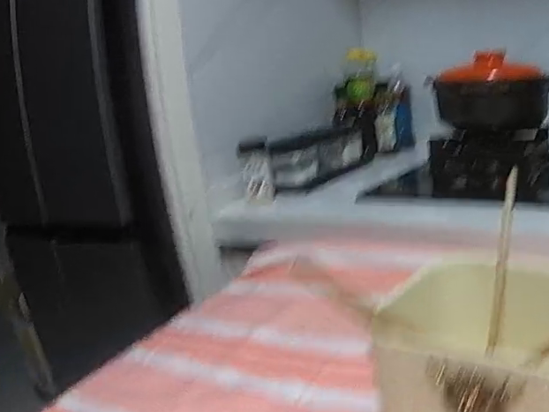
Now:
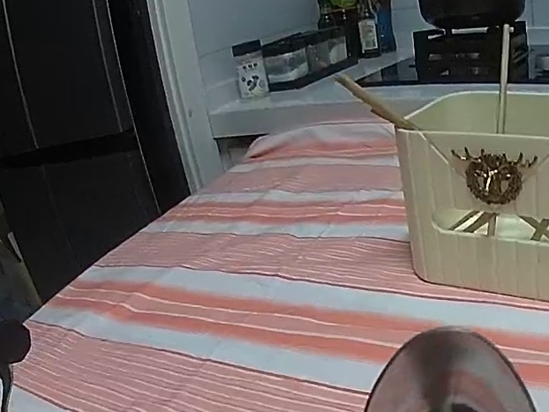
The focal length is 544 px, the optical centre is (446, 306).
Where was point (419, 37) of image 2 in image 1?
[434, 145]
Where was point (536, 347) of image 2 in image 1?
out of view
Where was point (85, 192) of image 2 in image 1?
[89, 277]
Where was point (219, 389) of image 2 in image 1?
out of view
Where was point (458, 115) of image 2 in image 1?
[449, 292]
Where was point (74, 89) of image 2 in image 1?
[80, 171]
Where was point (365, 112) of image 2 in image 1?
[369, 234]
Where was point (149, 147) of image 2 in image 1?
[150, 245]
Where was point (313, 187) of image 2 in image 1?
[303, 328]
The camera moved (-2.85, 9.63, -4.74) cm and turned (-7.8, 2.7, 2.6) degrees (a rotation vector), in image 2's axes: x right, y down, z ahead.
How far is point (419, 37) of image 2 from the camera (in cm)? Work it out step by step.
Match in image 1: (434, 145)
Lens distortion: too large to triangulate
Depth ≈ 93.6 cm
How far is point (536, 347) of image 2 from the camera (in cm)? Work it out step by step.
Match in image 1: out of view, so can't triangulate
Depth ≈ 35.4 cm
